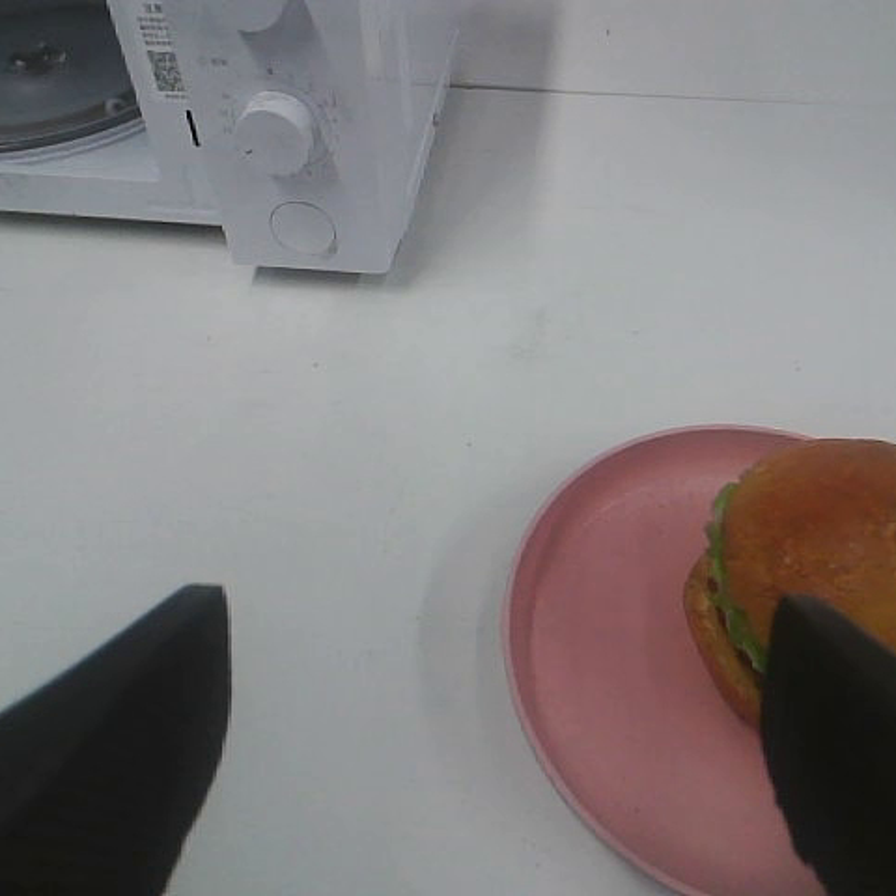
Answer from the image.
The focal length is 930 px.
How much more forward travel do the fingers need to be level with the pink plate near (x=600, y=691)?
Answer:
approx. 19.8cm
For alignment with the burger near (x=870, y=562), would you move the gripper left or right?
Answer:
right
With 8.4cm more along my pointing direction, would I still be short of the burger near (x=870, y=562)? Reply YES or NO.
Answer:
YES
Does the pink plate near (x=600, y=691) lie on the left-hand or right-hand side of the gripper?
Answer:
right
